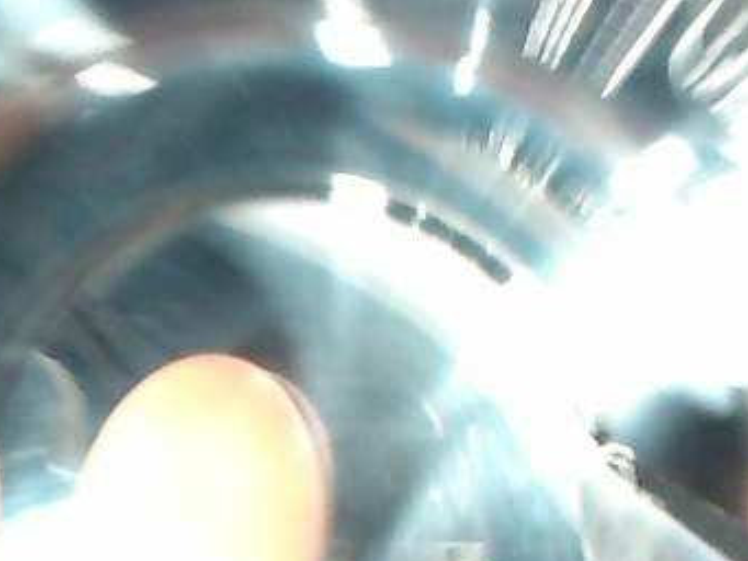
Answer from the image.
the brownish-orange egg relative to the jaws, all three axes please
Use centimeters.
2.1 centimetres to the left / 4.9 centimetres down / 7.4 centimetres forward
